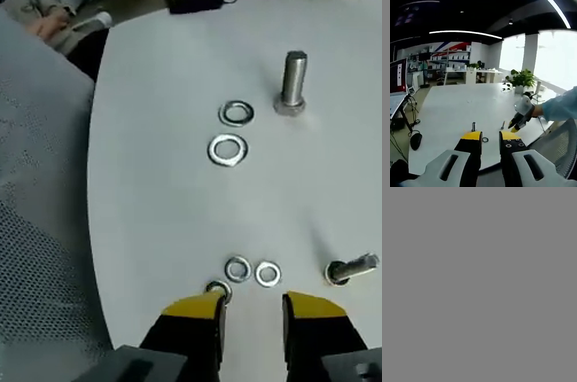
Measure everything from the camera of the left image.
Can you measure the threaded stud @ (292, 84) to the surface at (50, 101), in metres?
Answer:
0.286 metres
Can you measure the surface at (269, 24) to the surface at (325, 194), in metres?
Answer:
0.321 metres
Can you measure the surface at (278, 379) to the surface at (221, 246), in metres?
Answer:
0.113 metres
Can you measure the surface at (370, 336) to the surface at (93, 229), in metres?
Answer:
0.250 metres
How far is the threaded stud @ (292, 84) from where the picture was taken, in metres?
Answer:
0.195 metres
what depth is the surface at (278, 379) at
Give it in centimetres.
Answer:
12.7 centimetres
